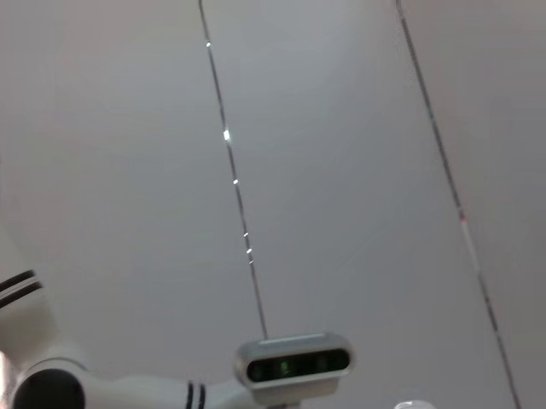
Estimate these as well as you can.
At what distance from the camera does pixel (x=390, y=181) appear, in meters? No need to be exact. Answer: Maybe 0.95 meters.
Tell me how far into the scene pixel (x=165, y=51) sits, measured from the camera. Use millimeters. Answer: 953 millimeters from the camera.
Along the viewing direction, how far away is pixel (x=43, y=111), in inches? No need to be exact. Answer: 35 inches or so.
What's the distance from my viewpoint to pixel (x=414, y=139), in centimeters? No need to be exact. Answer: Approximately 97 centimeters.
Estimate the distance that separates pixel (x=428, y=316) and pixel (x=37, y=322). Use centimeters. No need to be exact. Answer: I'd say 64 centimeters.
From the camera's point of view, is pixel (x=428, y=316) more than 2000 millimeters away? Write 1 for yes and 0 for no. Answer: 0
